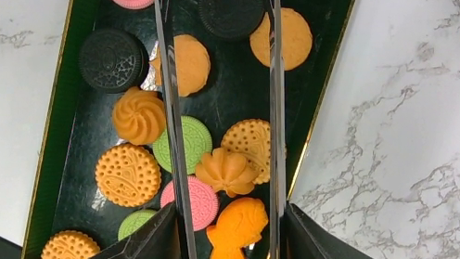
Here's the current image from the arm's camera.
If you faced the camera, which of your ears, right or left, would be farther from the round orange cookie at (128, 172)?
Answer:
left
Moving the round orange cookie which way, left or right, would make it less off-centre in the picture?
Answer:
right
